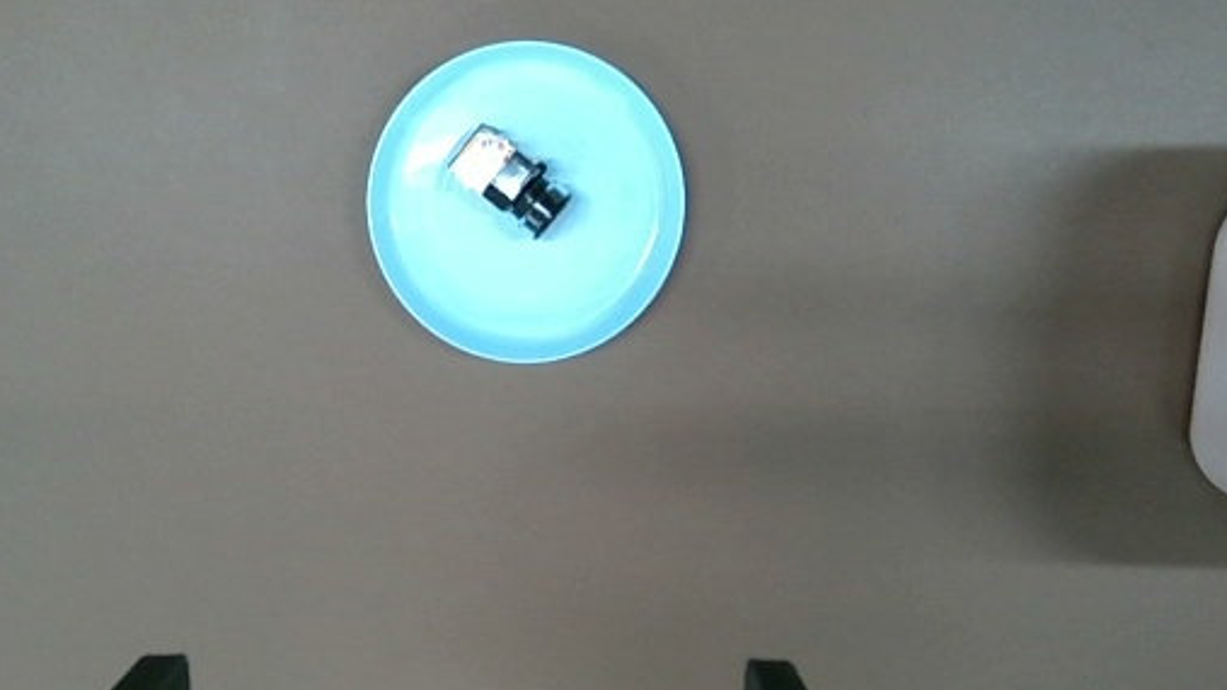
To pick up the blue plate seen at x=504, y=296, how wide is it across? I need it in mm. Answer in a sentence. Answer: The span of the blue plate seen at x=504, y=296 from edge to edge is 185 millimetres.
